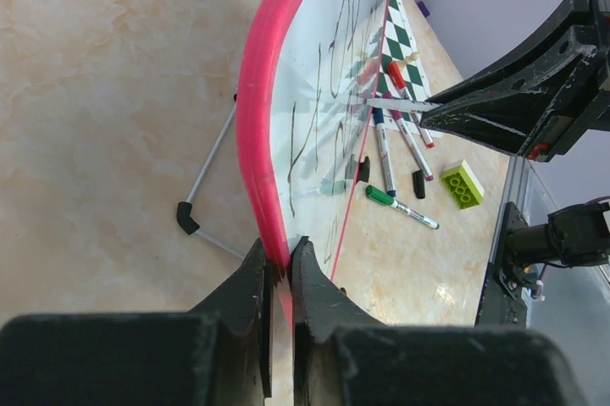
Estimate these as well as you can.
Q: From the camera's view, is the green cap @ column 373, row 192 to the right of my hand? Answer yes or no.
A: Yes
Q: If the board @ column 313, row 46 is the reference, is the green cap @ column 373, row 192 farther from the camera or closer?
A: Farther
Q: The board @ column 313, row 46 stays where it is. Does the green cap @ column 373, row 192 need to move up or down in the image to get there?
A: Up
